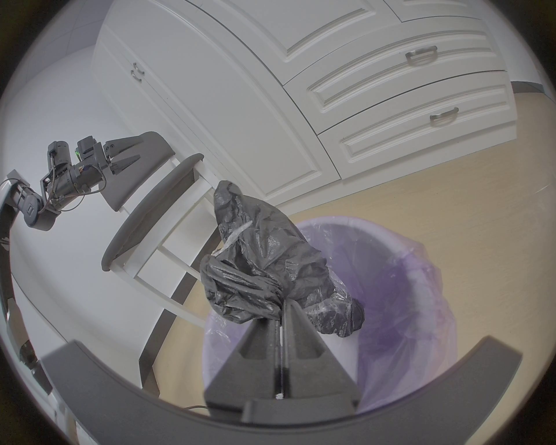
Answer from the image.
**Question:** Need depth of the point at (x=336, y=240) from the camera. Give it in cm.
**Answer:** 16.4 centimetres or so.

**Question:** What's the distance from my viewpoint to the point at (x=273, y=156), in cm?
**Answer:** I'd say 52.5 centimetres.

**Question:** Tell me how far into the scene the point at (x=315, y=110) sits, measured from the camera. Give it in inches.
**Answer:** I'd say 14.5 inches.

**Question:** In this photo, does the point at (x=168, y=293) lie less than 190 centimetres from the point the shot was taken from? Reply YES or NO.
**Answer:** YES.

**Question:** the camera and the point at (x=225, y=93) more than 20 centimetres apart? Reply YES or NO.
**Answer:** YES.

